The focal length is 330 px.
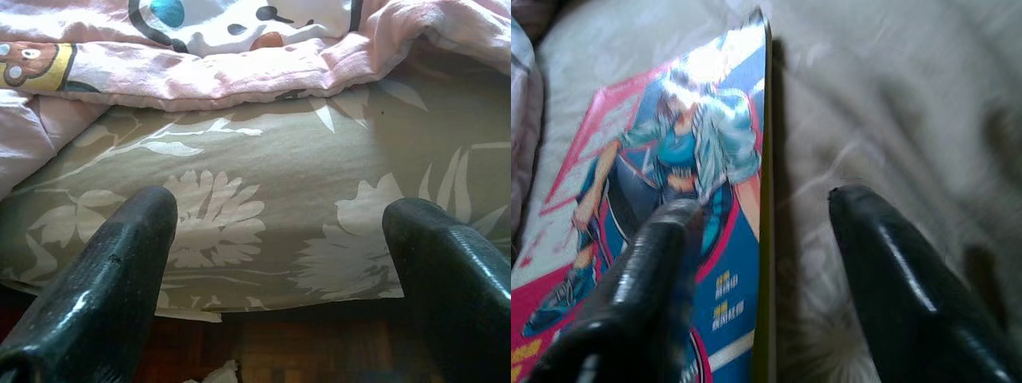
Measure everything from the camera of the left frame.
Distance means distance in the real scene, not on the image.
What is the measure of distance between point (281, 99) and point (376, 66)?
6.8 cm

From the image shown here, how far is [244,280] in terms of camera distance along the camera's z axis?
0.294 m

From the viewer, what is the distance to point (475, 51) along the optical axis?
17.9cm

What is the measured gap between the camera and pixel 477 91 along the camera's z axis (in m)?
0.215

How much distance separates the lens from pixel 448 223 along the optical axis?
0.075m

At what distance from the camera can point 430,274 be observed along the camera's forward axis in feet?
0.250

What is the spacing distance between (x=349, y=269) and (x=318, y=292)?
56mm

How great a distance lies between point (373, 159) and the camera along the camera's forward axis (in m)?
0.219

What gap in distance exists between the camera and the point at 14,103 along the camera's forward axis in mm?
226

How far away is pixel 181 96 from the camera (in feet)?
0.787

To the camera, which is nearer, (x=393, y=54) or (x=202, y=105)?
(x=393, y=54)

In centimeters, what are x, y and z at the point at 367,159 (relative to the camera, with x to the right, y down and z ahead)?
(7.5, -2.2, 21.9)

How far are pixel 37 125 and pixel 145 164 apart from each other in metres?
0.081

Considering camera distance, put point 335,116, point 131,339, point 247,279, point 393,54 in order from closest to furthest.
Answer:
point 131,339
point 393,54
point 335,116
point 247,279

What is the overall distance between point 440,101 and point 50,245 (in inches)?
12.37

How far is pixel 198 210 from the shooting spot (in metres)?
0.236

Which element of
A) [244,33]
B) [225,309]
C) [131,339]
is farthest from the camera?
[225,309]

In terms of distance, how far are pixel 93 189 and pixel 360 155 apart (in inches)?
7.84

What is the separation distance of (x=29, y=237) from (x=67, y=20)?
17.6cm

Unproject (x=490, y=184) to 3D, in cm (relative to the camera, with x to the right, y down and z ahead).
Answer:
(15.1, -0.5, 20.6)

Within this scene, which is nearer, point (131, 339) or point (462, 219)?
point (131, 339)

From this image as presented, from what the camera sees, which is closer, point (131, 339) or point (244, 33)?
point (131, 339)

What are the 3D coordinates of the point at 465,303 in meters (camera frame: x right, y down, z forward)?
(0.042, 0.022, 0.064)
